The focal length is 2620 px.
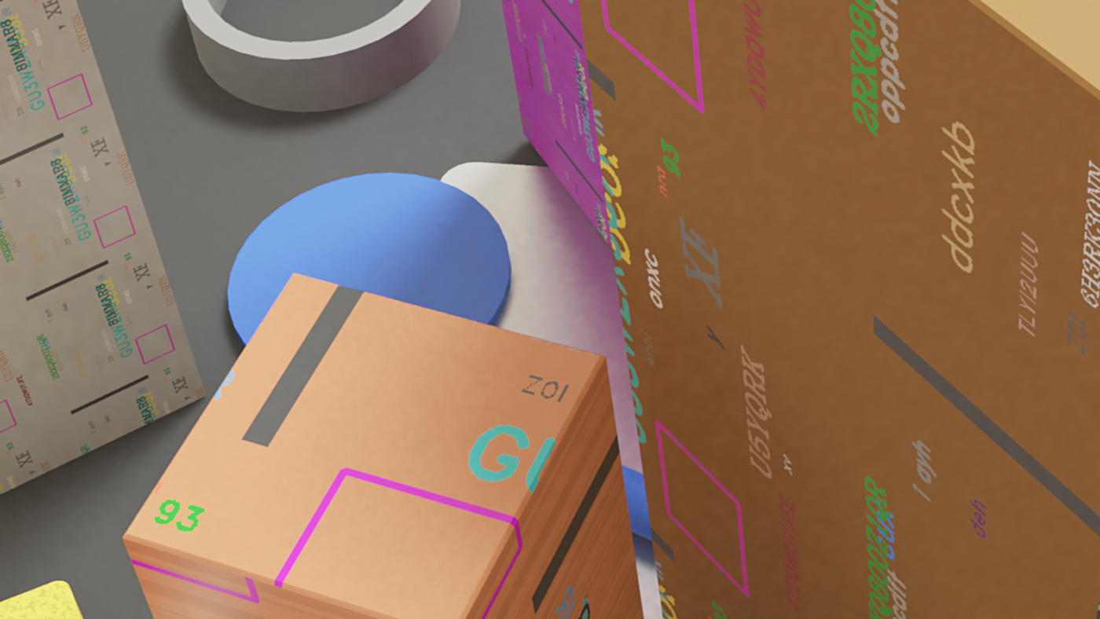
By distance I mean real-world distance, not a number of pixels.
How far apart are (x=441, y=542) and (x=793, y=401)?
8.4 cm

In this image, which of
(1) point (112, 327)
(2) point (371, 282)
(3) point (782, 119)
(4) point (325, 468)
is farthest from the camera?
(2) point (371, 282)

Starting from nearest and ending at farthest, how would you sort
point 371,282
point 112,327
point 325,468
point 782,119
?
1. point 782,119
2. point 325,468
3. point 112,327
4. point 371,282

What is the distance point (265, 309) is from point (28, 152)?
0.126 m

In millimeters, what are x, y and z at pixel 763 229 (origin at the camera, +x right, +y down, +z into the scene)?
(41, -15, 509)

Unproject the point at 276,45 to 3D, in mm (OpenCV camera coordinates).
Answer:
(-89, -86, 855)

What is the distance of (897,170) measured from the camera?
17.65 inches

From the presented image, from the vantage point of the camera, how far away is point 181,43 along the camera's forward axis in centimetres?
89.7

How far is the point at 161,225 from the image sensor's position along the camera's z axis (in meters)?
0.841

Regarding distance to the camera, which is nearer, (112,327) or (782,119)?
(782,119)

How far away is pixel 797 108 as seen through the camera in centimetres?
46.9

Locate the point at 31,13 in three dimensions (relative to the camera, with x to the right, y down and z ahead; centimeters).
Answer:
(-13.2, -7.5, 66.6)

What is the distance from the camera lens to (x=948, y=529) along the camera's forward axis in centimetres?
50.7

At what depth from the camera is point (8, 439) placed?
0.760 m

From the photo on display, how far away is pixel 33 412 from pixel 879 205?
36.6cm

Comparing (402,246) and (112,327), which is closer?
(112,327)

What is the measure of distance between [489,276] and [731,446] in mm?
229

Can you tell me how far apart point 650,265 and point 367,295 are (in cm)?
6.4

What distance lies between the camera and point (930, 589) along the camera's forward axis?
1.737ft

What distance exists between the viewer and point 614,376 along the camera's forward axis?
2.543 ft

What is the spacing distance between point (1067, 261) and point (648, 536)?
32.4cm

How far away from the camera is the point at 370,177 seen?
0.835m
